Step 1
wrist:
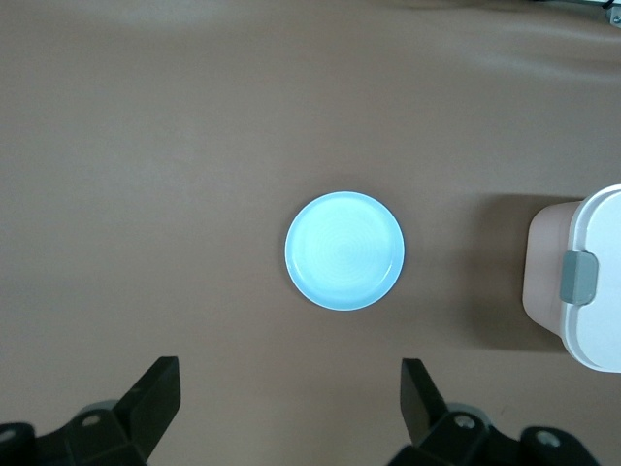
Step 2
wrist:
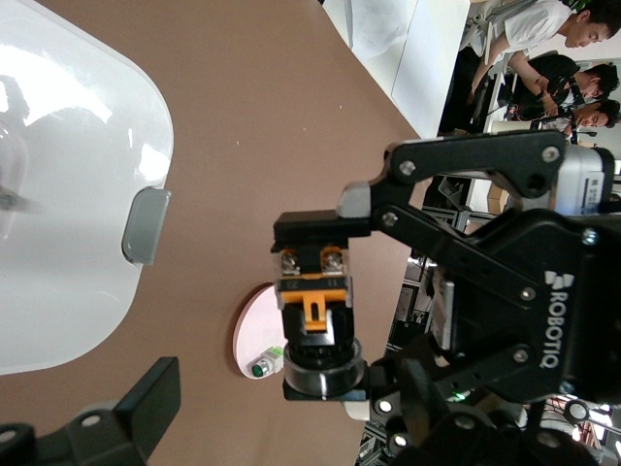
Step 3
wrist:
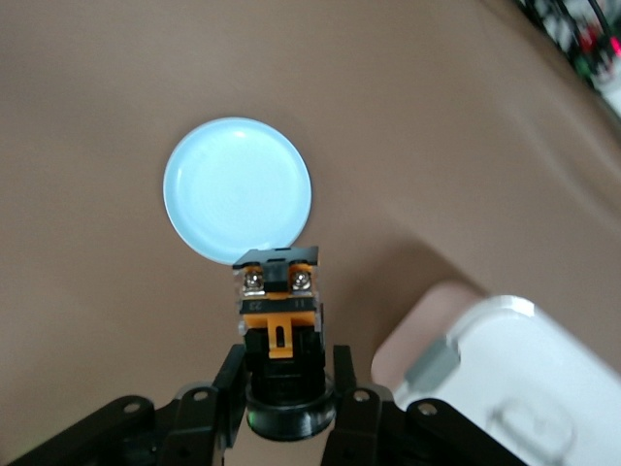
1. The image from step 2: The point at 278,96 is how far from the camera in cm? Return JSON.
{"result_cm": 62.5}
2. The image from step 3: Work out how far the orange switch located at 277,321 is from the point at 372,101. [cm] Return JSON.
{"result_cm": 42.9}
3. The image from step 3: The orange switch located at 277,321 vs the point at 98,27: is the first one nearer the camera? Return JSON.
{"result": true}
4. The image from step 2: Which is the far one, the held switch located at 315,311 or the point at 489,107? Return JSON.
{"result": "point at 489,107"}
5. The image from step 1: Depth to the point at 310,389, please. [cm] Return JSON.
{"result_cm": 61.6}
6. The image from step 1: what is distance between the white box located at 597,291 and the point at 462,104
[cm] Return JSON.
{"result_cm": 33.0}
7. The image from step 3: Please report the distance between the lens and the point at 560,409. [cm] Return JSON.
{"result_cm": 43.4}
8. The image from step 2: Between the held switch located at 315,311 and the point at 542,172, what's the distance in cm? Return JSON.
{"result_cm": 11.5}
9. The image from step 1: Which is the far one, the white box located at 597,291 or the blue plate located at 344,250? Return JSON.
{"result": "blue plate"}
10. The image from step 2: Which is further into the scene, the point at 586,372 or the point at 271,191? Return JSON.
{"result": "point at 271,191"}
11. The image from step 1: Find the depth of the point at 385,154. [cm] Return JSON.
{"result_cm": 59.6}
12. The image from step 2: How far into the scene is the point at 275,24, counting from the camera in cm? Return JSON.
{"result_cm": 58.5}
